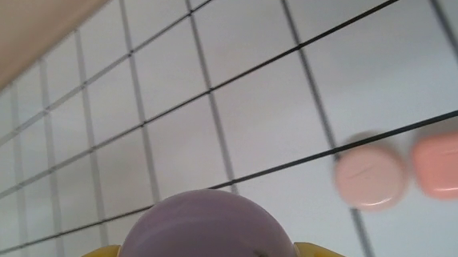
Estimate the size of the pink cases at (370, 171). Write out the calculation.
True span ≈ 4.7 cm
Edges: (370, 145), (370, 210)
Apparent span = 210 - 145 = 65 px
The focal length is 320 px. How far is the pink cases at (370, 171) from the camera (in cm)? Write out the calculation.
Depth = focal length × true span / apparent span = 320 × 4.7 / 65 = 23.1 cm
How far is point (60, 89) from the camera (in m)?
0.497
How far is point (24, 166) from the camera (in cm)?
53.5
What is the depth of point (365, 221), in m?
0.244
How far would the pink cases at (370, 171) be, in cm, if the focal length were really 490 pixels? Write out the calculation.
Depth = focal length × true span / apparent span = 490 × 4.7 / 65 = 35.4 cm
